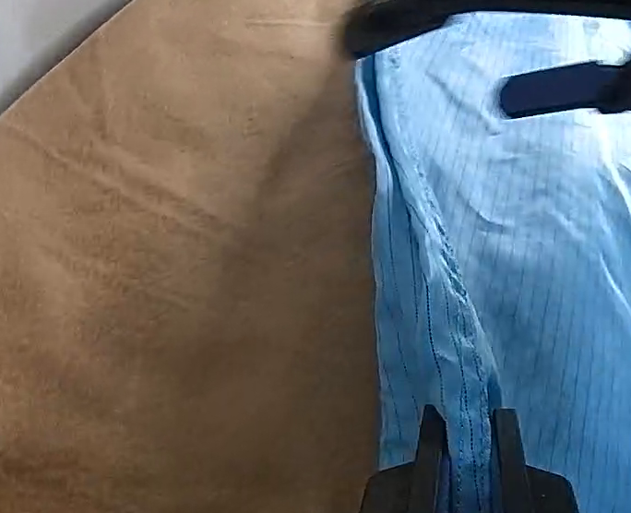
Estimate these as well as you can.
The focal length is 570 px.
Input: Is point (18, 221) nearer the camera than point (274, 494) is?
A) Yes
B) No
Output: B) No
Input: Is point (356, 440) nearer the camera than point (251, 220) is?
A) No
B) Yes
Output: B) Yes
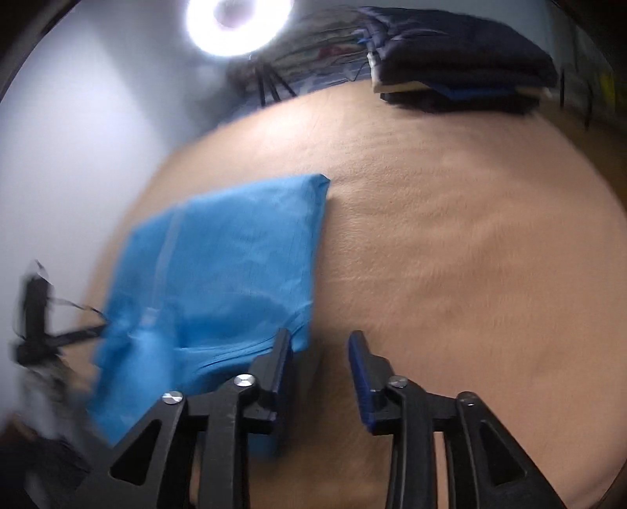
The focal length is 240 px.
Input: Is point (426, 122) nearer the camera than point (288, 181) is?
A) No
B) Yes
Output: A) No
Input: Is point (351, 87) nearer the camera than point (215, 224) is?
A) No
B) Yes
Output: A) No
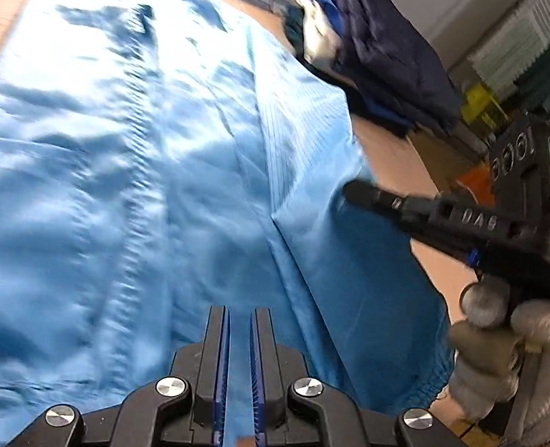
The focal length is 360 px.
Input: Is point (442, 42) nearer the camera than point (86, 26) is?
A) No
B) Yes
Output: A) No
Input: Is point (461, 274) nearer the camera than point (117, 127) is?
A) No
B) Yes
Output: A) No
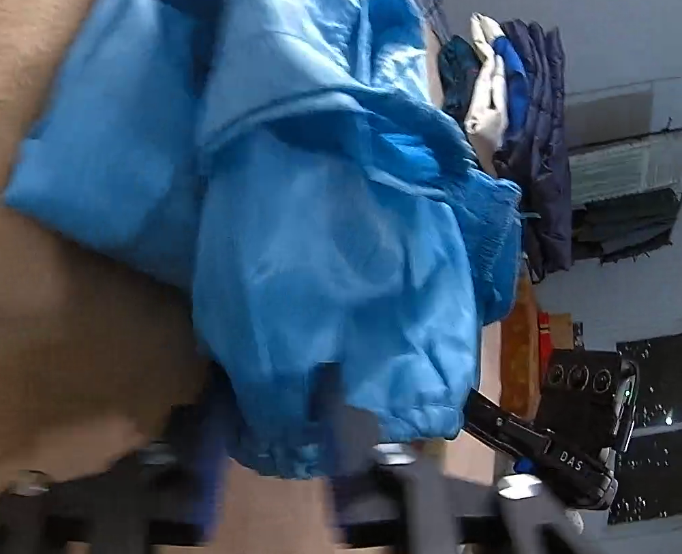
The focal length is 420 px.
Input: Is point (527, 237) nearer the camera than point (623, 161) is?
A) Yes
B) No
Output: A) Yes
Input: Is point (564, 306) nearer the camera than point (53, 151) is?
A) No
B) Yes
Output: A) No
